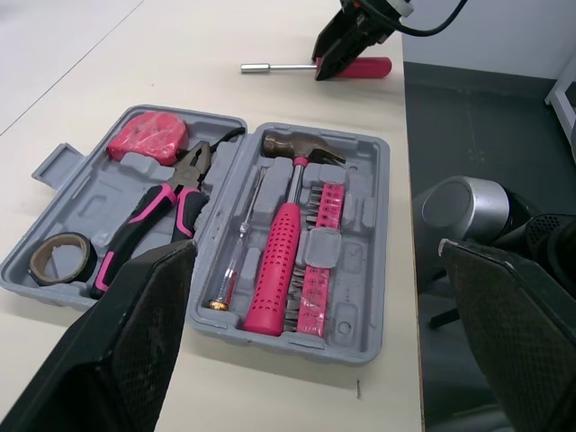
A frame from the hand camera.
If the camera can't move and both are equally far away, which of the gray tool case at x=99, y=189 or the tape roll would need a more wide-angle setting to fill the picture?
The gray tool case.
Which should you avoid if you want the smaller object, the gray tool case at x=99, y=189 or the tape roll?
The gray tool case.
